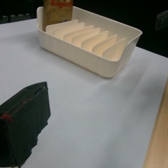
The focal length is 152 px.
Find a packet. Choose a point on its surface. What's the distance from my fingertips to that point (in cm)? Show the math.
Where the fingertips would meet: at (119, 92), depth ~ 11.2 cm
Packet: at (57, 8), depth ~ 36.8 cm
Forward = object depth - fingertip depth = 36.8 - 11.2 = 25.6 cm
Right of the fingertips ~ -12.8 cm
Down from the fingertips ~ -19.2 cm
Straight-line distance = sqrt(forward**2 + right**2 + down**2) = sqrt(25.6**2 + (-12.8)**2 + (-19.2)**2) = 34.5 cm
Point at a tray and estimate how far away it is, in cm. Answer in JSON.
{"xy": [97, 61], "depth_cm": 31.4}
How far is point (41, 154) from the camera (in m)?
0.181
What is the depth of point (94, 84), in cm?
31.4
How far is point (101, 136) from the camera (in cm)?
22.0
